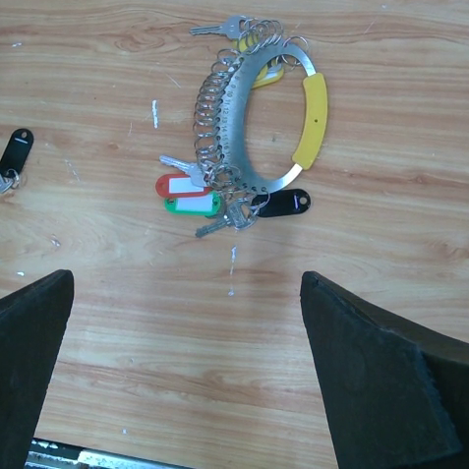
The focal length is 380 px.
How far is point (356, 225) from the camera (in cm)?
31.4
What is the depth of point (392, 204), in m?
0.312
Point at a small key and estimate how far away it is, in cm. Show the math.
Position in the image: (231, 27)
Edges: (196, 27), (243, 27)
Size in pixels = 243 − 196 = 47 px
Real size ≈ 4.3 cm
Distance = focal length × real size ÷ size in pixels = 380 × 4.3 ÷ 47 = 34.8 cm
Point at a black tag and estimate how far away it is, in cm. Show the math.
Position in the image: (22, 140)
Edges: (6, 177), (26, 128)
Size in pixels = √((26 − 6)² + (177 − 128)²) = 53 px
Real size ≈ 4.9 cm
Distance = focal length × real size ÷ size in pixels = 380 × 4.9 ÷ 53 = 35.1 cm
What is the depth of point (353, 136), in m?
0.321
